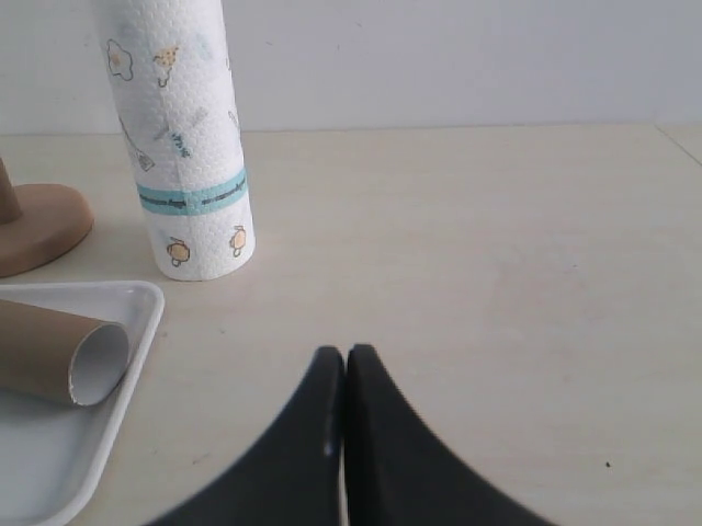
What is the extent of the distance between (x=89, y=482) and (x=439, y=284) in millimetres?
263

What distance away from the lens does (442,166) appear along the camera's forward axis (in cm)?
58.1

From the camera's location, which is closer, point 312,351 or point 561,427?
point 561,427

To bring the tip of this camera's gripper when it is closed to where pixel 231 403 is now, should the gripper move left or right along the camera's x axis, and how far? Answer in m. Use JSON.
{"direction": "left", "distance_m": 0.071}

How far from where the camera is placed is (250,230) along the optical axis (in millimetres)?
442

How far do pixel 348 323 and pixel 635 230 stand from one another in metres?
0.272

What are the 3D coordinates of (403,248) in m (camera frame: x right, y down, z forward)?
(0.046, 0.006, 0.460)

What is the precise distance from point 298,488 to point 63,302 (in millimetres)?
400

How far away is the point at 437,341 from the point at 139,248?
0.268 meters

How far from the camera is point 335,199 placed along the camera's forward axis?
52.9cm

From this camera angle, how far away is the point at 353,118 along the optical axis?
0.653m

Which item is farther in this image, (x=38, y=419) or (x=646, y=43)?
(x=646, y=43)

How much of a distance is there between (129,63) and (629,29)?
51.9cm

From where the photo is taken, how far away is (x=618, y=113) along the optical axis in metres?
0.646

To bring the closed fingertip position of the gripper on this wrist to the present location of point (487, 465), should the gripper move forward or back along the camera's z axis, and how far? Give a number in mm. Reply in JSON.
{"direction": "forward", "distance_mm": 175}

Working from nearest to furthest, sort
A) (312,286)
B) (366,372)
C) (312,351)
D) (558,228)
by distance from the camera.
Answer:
(366,372) < (312,351) < (312,286) < (558,228)

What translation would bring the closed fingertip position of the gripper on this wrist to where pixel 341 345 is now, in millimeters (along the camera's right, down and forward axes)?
(-5, 40, 249)

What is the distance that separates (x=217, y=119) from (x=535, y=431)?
11.08 inches

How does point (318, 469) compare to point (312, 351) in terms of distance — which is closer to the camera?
point (318, 469)

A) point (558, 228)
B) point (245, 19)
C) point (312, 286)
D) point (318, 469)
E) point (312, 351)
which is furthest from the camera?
point (245, 19)

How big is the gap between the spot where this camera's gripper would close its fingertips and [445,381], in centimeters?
23.6

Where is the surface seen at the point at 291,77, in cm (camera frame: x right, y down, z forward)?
(-6.7, -18.9, 62.5)

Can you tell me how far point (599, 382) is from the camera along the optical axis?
0.338m

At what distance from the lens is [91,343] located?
1.055 ft

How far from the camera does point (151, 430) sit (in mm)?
318

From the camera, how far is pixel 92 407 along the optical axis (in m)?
0.332

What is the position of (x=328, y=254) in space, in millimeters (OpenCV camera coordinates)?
(-18, 12, 454)
